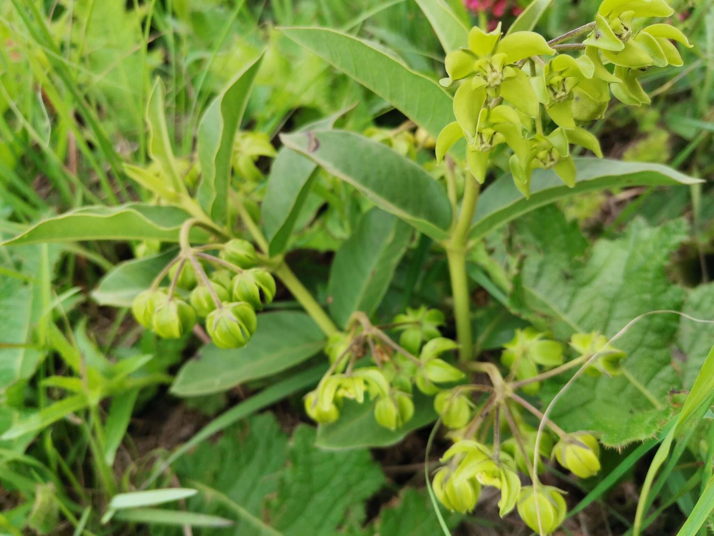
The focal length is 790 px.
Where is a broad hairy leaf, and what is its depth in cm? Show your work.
Position in the image: (605, 309)
Edge pixels: (553, 206), (637, 438)
Apparent size = √((637 - 553)² + (438 - 206)²) = 247 px
True size ≈ 6.0 cm
Depth = focal length × true size / apparent size = 790 × 6.0 / 247 = 19.2 cm
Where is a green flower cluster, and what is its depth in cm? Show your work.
Position in the image: (209, 296)
Edge pixels: (135, 317), (273, 280)
Apparent size = √((273 - 135)² + (317 - 280)²) = 143 px
True size ≈ 3.1 cm
Depth = focal length × true size / apparent size = 790 × 3.1 / 143 = 17.1 cm
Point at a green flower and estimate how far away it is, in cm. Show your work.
Position in the image: (494, 68)
Edge pixels: (441, 83), (554, 51)
Apparent size = √((554 - 441)² + (83 - 51)²) = 117 px
True size ≈ 2.0 cm
Depth = focal length × true size / apparent size = 790 × 2.0 / 117 = 13.5 cm
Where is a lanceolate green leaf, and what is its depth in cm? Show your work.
Position in the image: (553, 188)
Edge pixels: (478, 209), (698, 179)
Apparent size = √((698 - 478)² + (209 - 179)²) = 222 px
True size ≈ 4.9 cm
Depth = focal length × true size / apparent size = 790 × 4.9 / 222 = 17.4 cm
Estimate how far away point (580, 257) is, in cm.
20.2
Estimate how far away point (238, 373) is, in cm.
20.8
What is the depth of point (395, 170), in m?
0.18
